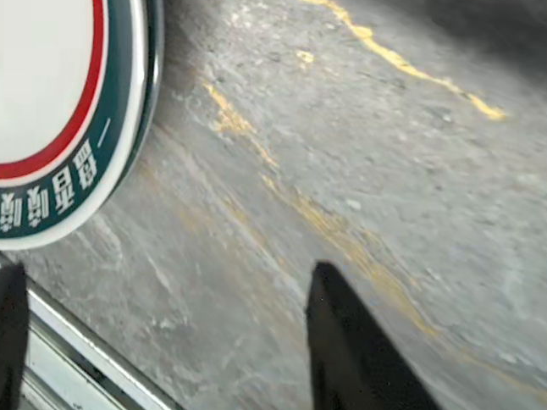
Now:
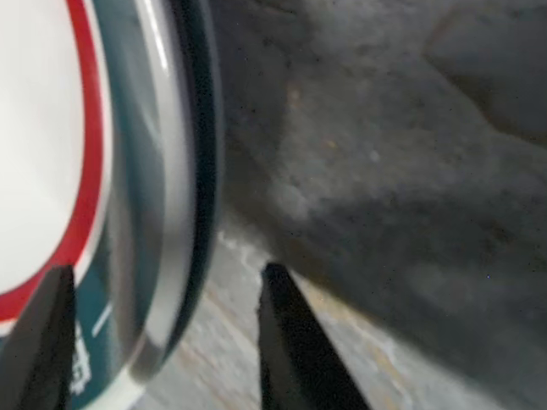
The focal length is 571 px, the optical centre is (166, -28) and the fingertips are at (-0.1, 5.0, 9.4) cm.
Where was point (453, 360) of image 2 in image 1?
[298, 142]
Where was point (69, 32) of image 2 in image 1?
out of view
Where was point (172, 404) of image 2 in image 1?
[150, 226]
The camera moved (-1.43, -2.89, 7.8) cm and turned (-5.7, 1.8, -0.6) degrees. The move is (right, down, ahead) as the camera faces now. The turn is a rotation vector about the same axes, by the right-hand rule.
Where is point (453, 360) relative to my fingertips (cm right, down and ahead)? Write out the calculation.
Match in image 1: (298, 142)
Lens distortion: small
Corrected for the turn = (298, 142) rotated by (5.7, -1.8, 0.6) degrees = (275, 82)
Shift in y = 82 - 360 = -278 px
Pixels from centre = 82 - (-28) = 110 px
Depth = (focal length * move down - pixels from centre * move ahead) / shift = (571 * (-2.89) - 110 * 7.8) / (-278) = (-1650.19 - 858) / (-278) = -2508.19 / (-278) = 9.0 cm
Right of the camera ~ 4.6 cm
Down from the camera ~ 5.8 cm
From the fingertips = (right, down, depth) - fingertips = (4.6, 5.8, 9.0) - (-0.1, 5.0, 9.4) = (4.7, 0.8, -0.4) cm
Is that point where the fingertips would close? maybe
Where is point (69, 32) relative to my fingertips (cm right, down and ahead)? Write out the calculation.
Match in image 1: out of view, so can't triangulate
Estimated depth ~ 9.7 cm
Right of the camera = (x - centre x) * depth / focal length = (69 - 166) * 9.7 / 571 = -1.6 cm
Down from the camera = (y - centre y) * depth / focal length = (32 - (-28)) * 9.7 / 571 = 1.0 cm
From the fingertips = (right, down, depth) - fingertips = (-1.6, 1.0, 9.7) - (-0.1, 5.0, 9.4) = (-1.5, -4.0, 0.3) cm
Is that point where the fingertips would close? no
